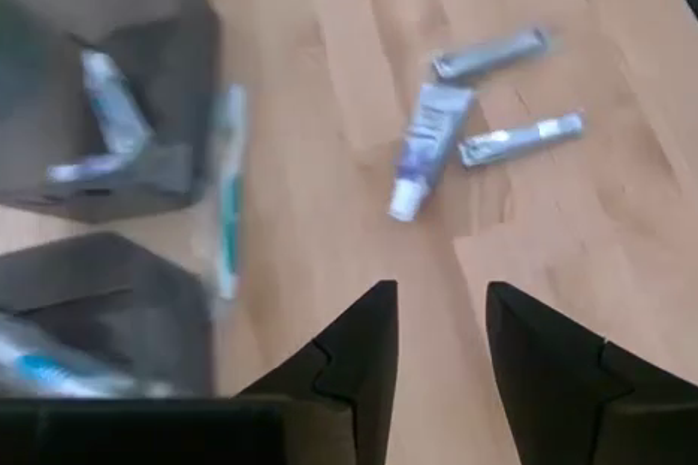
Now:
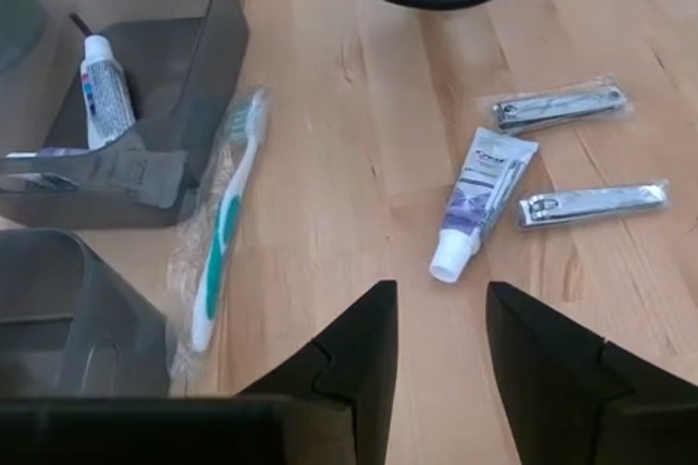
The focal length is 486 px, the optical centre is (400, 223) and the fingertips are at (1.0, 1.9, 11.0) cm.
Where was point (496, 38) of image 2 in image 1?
out of view
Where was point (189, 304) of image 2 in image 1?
[213, 265]
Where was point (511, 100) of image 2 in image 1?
[451, 52]
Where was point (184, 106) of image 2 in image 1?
[179, 104]
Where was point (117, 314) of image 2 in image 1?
[164, 284]
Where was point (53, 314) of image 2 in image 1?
[118, 286]
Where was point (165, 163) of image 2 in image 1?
[174, 157]
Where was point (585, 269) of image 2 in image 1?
[517, 194]
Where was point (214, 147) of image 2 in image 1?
[209, 136]
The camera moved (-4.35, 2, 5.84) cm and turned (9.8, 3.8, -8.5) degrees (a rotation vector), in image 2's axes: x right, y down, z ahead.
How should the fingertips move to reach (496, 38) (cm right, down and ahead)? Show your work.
Same point in image 1: out of view, so can't triangulate
Depth ≈ 32.6 cm
Right of the camera = (x − centre x) × depth ÷ focal length = (496 − 400) × 32.6 ÷ 486 = 6.4 cm
Down from the camera = (y − centre y) × depth ÷ focal length = (38 − 223) × 32.6 ÷ 486 = -12.4 cm
From the fingertips = (right, down, depth) − fingertips = (6.4, -12.4, 32.6) − (1.0, 1.9, 11.0) = (5.4, -14.3, 21.6) cm
Between the fingers? no
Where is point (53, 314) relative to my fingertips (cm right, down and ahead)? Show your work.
Same point in image 1: (118, 286)
Lens distortion: small, but the point shifts too little to triangulate reliably
Depth ≈ 25.5 cm
Right of the camera ≈ -18.5 cm
Down from the camera ≈ 4.9 cm
From the fingertips = (right, down, depth) − fingertips = (-18.5, 4.9, 25.5) − (1.0, 1.9, 11.0) = (-19.5, 3.0, 14.5) cm
Between the fingers? no
